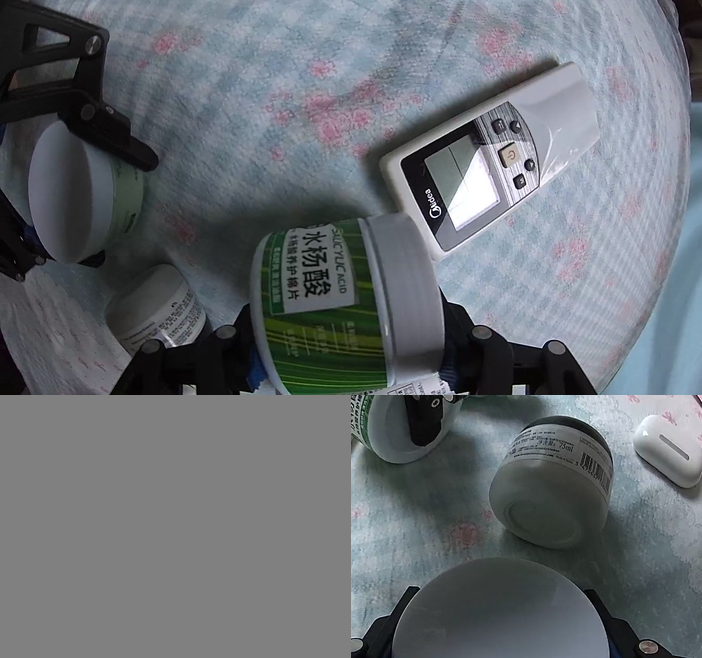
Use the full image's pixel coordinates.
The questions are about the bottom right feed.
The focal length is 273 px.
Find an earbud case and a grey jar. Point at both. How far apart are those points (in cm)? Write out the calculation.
Earbud case: at (670, 456), depth ≈ 15.2 cm
Grey jar: at (555, 487), depth ≈ 10.2 cm
Gap across the image ≈ 9.6 cm
Depth gap = 15.2 − 10.2 = 5.0 cm
Distance = √(gap across the image² + depth gap²) = √(9.6² + 5.0²) = 10.8 cm
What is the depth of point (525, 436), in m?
0.118
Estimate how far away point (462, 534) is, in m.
0.139
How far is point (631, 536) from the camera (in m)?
0.140
